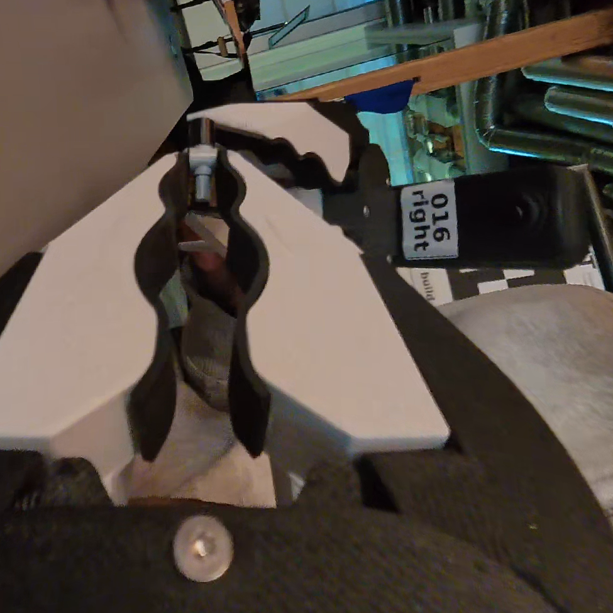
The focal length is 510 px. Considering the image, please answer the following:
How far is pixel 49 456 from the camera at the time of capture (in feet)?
0.207

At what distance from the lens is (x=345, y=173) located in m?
0.227

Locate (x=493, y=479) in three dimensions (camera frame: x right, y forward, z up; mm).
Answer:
(21, 71, -19)

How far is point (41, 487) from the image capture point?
6.1cm

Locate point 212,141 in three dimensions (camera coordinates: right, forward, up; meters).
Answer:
(-0.027, 0.137, 0.048)

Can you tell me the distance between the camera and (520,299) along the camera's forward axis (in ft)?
1.216

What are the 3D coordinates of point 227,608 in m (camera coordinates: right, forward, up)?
(-0.008, 0.052, -0.026)

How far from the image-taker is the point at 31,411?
0.215ft

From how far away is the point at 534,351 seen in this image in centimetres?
32.3

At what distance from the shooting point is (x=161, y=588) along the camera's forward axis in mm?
52

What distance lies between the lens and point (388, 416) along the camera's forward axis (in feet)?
0.244

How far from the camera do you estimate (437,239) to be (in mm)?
265
